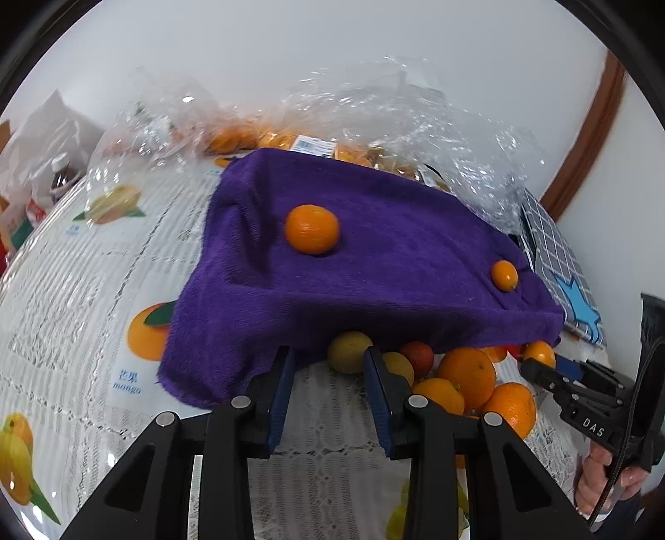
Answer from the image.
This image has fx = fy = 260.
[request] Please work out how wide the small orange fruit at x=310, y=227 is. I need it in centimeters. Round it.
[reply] about 4 cm
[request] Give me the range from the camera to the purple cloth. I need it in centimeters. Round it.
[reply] about 21 cm
